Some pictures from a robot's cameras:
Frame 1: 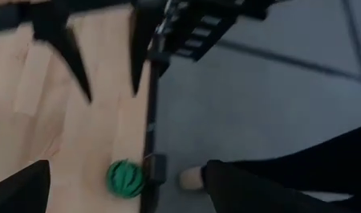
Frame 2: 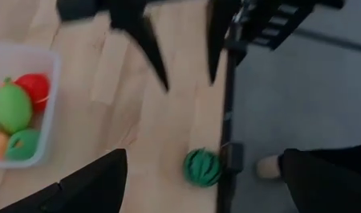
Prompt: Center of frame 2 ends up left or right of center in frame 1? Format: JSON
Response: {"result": "left"}

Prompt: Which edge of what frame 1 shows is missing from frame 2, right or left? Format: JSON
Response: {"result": "right"}

